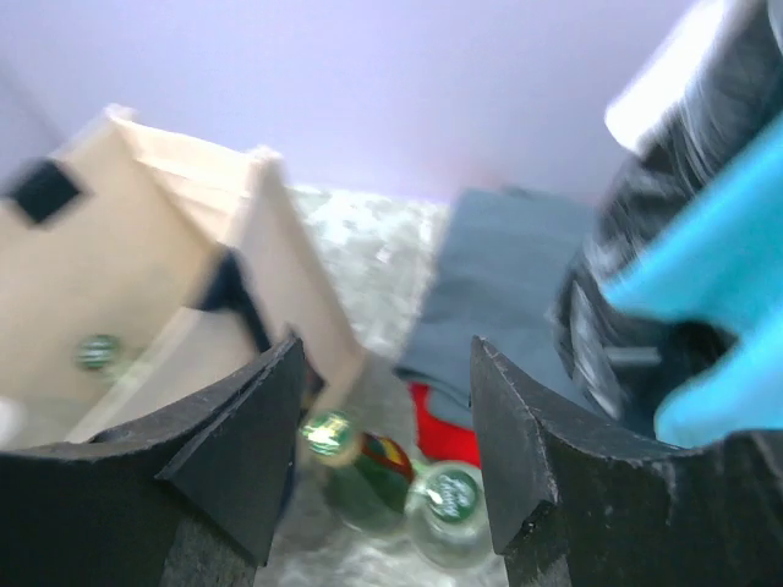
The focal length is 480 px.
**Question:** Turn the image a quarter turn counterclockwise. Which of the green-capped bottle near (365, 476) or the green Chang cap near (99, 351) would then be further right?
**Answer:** The green-capped bottle

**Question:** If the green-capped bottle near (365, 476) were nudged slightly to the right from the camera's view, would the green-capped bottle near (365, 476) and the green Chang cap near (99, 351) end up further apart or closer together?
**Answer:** Further apart

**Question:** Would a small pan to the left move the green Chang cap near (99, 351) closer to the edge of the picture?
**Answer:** No

